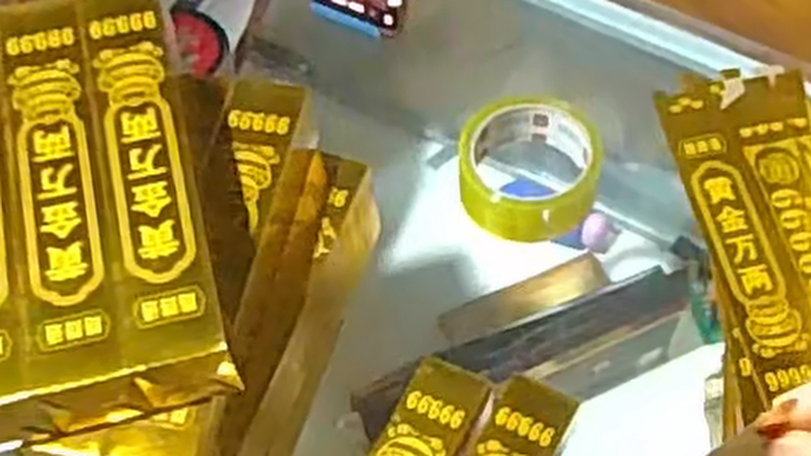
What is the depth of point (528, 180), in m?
0.68
